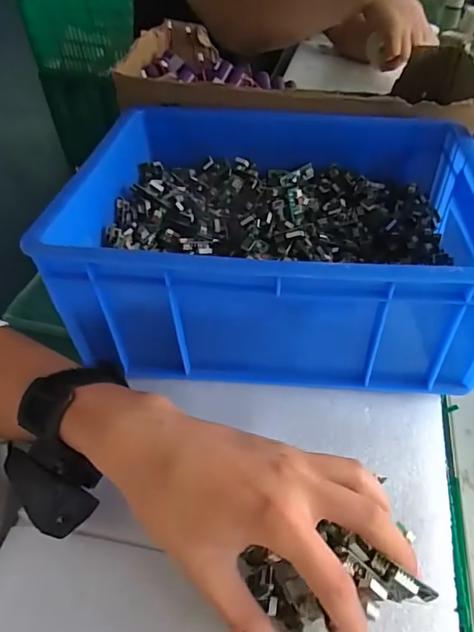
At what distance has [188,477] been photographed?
22.2cm

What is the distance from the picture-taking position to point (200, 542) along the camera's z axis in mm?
216

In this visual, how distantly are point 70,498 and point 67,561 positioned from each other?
4.7 cm

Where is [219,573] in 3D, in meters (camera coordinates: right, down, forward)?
(-0.007, 0.128, 0.218)

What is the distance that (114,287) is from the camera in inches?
12.66

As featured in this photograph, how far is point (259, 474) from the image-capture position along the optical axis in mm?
220

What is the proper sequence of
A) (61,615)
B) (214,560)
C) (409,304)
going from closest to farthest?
(214,560), (61,615), (409,304)

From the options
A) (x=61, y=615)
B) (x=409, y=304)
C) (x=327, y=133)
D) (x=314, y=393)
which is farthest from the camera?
(x=327, y=133)

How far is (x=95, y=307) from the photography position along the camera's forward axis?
1.105 feet

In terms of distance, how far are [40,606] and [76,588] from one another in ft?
0.065

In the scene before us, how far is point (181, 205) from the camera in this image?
43.3 centimetres

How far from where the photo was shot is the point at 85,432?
255 mm

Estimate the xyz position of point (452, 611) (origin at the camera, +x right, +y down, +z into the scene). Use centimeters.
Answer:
(12.6, 17.1, 23.9)

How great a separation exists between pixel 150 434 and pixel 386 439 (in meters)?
0.179

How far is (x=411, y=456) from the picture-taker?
0.311 meters

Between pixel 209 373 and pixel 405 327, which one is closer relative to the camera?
pixel 405 327

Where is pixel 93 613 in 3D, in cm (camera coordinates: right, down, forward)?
(-8.0, 17.2, 25.9)

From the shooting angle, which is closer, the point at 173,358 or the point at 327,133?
the point at 173,358

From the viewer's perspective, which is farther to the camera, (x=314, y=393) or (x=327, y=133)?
(x=327, y=133)

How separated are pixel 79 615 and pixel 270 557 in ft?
0.402

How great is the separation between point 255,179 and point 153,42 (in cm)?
30.2

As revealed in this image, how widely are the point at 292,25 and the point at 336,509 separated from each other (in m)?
0.818

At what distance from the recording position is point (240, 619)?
0.218 metres
